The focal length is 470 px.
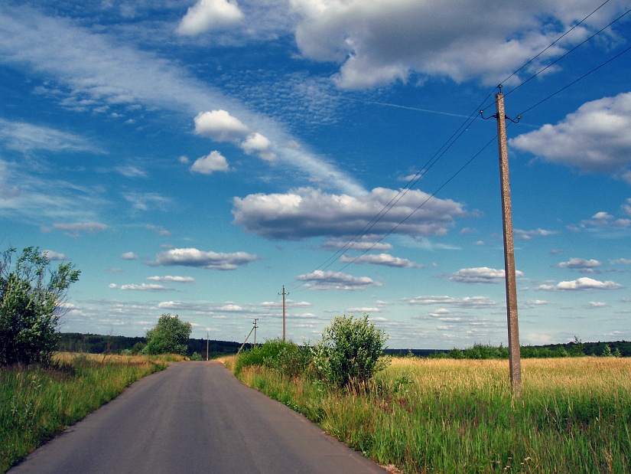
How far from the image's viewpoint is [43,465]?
25.5ft

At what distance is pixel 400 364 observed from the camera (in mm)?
31047

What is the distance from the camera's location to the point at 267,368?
87.6 feet

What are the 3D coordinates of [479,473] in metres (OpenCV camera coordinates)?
(2.39, 3.46, 6.82)

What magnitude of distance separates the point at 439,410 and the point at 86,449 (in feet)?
23.4

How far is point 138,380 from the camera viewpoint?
2759 cm

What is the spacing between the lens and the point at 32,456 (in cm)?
847

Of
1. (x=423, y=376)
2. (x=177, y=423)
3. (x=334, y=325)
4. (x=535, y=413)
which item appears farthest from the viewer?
(x=423, y=376)

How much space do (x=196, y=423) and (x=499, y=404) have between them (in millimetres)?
7475

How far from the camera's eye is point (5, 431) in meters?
9.58

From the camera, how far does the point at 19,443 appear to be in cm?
878

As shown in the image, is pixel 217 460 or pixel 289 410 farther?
pixel 289 410

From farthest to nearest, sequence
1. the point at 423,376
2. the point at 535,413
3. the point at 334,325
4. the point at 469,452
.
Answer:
1. the point at 423,376
2. the point at 334,325
3. the point at 535,413
4. the point at 469,452

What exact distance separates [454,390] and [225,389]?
12.7m

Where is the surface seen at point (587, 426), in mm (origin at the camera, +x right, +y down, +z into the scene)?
(5689, 3974, 9766)

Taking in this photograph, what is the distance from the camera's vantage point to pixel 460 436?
26.2 ft

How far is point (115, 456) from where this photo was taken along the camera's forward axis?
8.38 meters

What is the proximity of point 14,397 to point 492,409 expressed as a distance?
35.6ft

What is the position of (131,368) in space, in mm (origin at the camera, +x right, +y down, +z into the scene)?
(-11434, 8194, 29031)

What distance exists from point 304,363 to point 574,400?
12.9 m

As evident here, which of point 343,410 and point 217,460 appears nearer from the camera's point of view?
point 217,460

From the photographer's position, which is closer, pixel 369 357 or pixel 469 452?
pixel 469 452

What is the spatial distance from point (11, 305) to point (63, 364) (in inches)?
135
